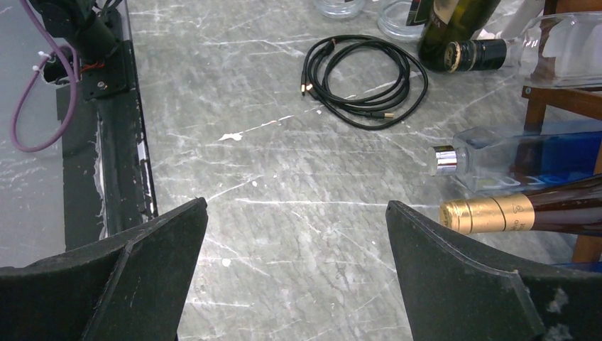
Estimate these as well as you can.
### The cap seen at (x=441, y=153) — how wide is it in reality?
0.03 metres

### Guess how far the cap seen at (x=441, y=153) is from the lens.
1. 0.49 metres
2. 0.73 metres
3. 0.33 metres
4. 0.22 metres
3. 0.33 metres

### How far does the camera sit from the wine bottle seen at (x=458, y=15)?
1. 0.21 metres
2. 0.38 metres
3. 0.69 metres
2. 0.38 metres

